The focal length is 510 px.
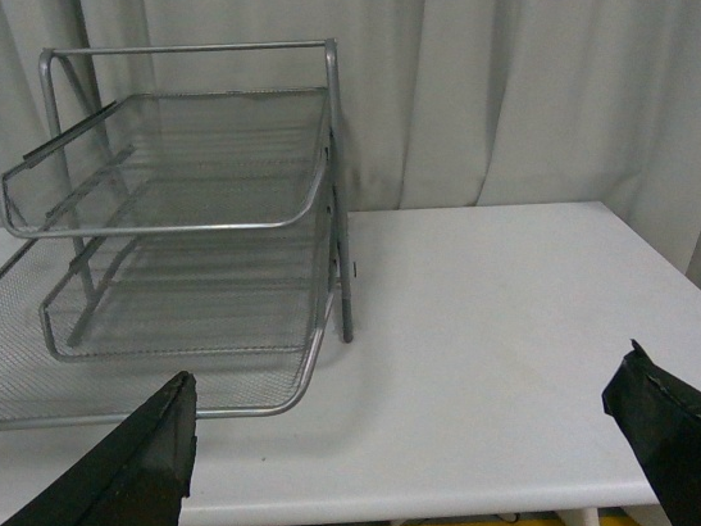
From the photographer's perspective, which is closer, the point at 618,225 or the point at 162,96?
the point at 162,96

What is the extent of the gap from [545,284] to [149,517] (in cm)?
57.7

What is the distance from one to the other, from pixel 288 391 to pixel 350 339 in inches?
7.80

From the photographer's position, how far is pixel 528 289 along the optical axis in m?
0.589

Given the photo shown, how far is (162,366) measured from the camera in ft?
1.575

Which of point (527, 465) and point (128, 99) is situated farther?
point (128, 99)

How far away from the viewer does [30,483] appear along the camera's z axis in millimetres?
380

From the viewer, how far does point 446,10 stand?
60.1cm

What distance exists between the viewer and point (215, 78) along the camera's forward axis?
2.078ft

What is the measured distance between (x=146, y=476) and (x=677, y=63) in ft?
2.546

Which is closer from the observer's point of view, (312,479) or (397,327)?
(312,479)

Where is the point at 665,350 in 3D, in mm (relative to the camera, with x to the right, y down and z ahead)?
(307, 85, 498)

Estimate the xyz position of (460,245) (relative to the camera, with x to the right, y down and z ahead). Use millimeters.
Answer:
(144, -23, 671)

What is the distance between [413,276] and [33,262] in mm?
394

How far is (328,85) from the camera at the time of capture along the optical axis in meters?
0.447

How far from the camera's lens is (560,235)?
27.15 inches

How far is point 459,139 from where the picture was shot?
0.695 m
